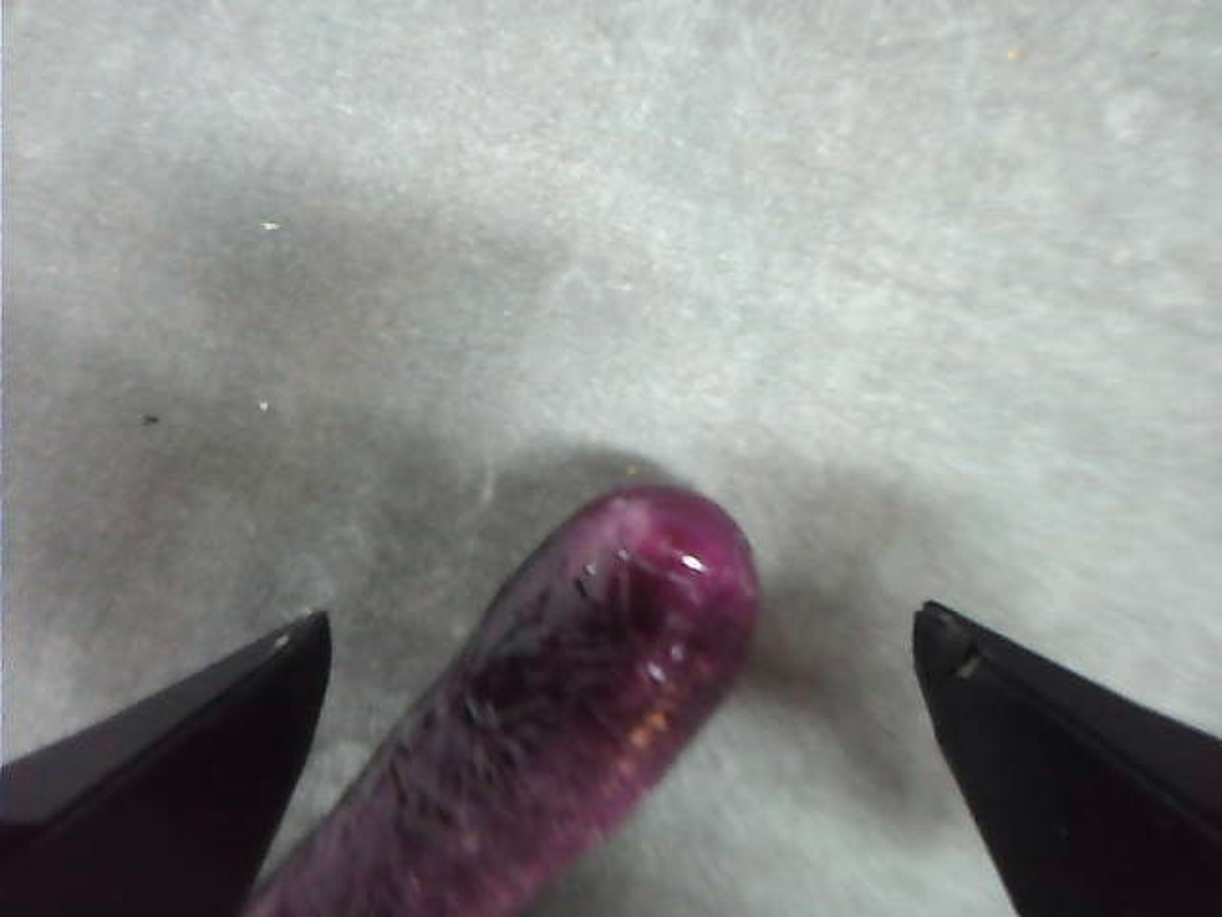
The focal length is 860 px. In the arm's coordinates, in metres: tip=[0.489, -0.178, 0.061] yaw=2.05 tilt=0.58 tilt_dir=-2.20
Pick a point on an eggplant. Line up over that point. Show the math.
Eggplant: at (573, 746)
Spot straight below the gripper: (647, 631)
Gap right in the image ≈ -0.014 m
Gap up in the image ≈ -0.019 m
Image right, in the arm's axes = (cos(yaw), sin(yaw)) = (cos(2.05), sin(2.05)) = (-0.461, 0.887)
Image up, in the arm's axes = (-sin(yaw), cos(yaw)) = (-0.887, -0.461)
Move = gap right · image right + gap up · image up = -0.014 · (-0.461, 0.887) + (-0.019) · (-0.887, -0.461) = (0.023, -0.004) m
New position = tip + move = (0.489, -0.178) + (0.023, -0.004) = (0.512, -0.182) m
Length of the move = √(0.023² + (-0.004)²) = 0.023 m
Lined up before the move (within 0.02 m)? 0.023 ≥ 0.02, so no
